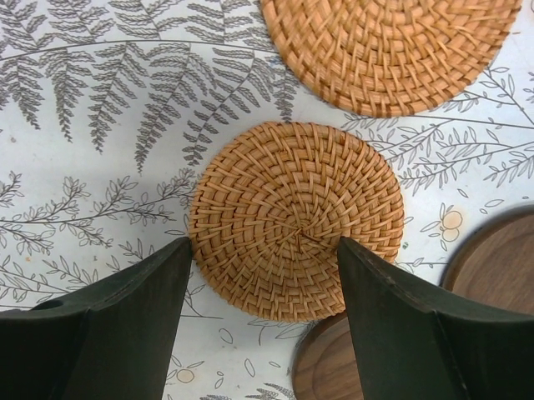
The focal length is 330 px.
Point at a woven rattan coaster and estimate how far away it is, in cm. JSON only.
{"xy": [377, 57], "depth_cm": 13.1}
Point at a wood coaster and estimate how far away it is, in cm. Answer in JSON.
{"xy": [490, 272], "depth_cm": 16.4}
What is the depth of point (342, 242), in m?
0.142
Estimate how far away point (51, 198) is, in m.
0.141
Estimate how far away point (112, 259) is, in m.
0.152
